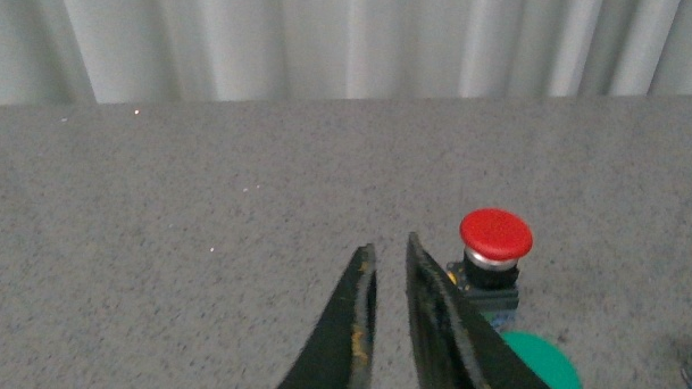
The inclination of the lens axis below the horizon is 35 deg.
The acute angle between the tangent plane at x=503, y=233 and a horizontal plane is 4 deg.
